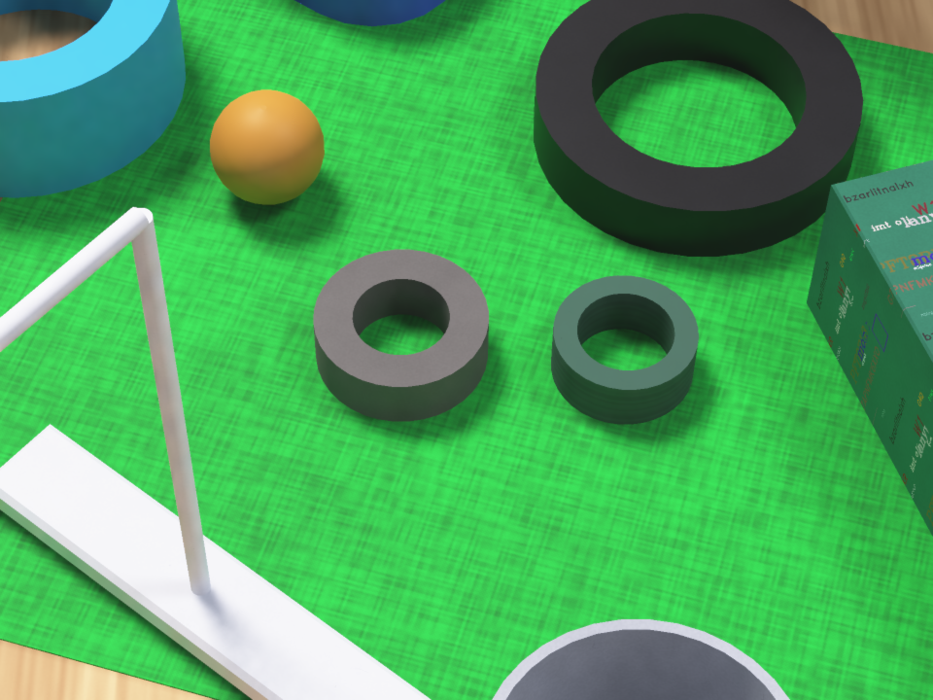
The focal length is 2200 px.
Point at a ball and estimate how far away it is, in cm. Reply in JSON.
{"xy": [266, 147], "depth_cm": 74.7}
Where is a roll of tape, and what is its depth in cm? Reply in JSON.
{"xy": [632, 313], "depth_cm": 73.7}
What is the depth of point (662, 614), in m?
0.676
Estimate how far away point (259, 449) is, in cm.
71.3
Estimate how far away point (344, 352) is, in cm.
71.3
